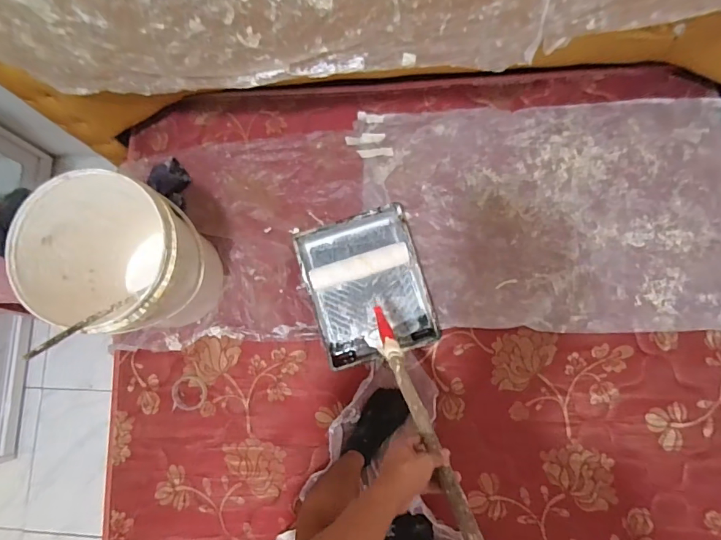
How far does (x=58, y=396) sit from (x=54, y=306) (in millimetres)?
809

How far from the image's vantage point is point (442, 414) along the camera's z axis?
0.992 meters

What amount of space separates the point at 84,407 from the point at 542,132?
173.4cm

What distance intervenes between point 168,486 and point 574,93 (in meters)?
1.416

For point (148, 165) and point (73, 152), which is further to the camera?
point (73, 152)

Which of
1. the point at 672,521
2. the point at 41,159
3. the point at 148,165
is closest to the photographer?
the point at 672,521

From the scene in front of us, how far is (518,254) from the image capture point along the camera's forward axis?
102.0 centimetres

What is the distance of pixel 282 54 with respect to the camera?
69.6 centimetres

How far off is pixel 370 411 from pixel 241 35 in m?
0.832

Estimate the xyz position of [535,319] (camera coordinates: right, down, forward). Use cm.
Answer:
(41.6, 12.1, 99.8)

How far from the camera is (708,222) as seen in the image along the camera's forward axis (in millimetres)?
998

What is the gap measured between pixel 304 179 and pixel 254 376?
1.745 ft

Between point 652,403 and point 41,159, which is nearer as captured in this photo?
point 652,403

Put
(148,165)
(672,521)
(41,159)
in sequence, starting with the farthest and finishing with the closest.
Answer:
1. (41,159)
2. (148,165)
3. (672,521)

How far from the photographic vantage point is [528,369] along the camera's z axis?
3.262ft

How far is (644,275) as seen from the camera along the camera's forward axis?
0.994 metres

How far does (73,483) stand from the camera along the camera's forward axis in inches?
54.34

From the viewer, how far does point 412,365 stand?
3.353 ft

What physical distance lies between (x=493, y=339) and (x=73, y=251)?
986 mm

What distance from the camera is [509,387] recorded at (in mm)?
979

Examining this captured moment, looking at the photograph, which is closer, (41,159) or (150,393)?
(150,393)

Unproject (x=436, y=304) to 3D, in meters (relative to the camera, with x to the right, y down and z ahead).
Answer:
(0.186, 0.089, 1.022)

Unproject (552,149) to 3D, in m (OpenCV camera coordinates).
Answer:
(0.476, -0.298, 1.069)
